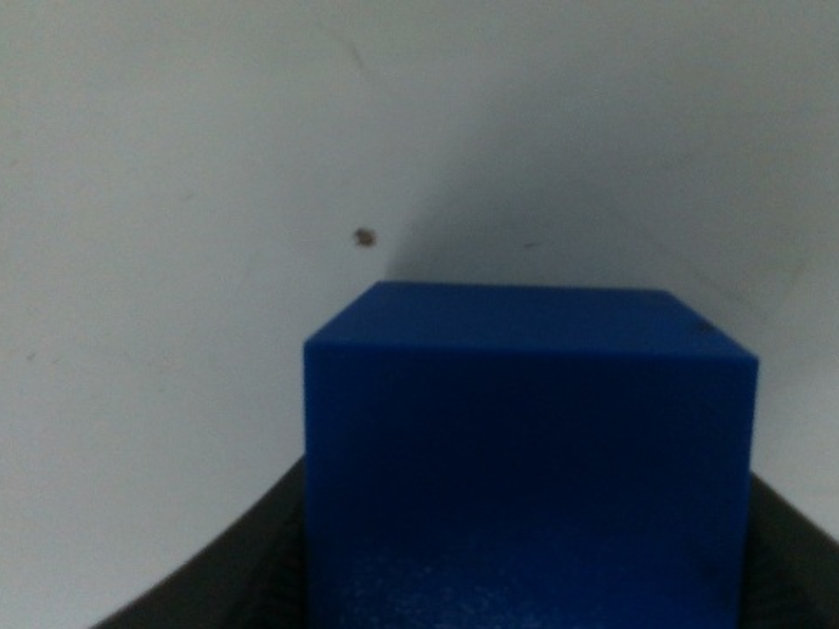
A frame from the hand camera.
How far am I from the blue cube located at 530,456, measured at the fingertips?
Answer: about 24 mm
